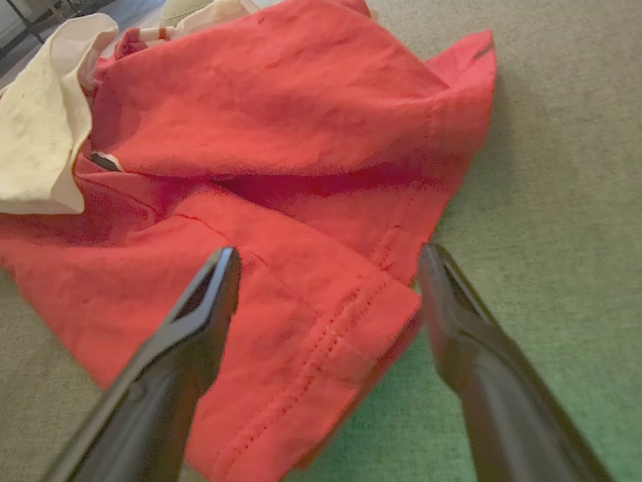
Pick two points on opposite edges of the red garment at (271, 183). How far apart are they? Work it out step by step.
Actual size ≈ 15.9 cm
Edge pixels: (95, 379), (399, 43)
Size in pixels = √((399 - 95)² + (379 - 43)²) = 453 px
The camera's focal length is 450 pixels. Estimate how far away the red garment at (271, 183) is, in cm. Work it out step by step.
Distance = focal length · actual size / size in pixels = 450 · 15.9 / 453 = 15.8 cm
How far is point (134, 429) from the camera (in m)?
0.064
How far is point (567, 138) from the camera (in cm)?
15.3
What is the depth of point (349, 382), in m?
0.116
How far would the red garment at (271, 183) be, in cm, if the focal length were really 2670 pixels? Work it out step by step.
Distance = focal length · actual size / size in pixels = 2670 · 15.9 / 453 = 93.7 cm
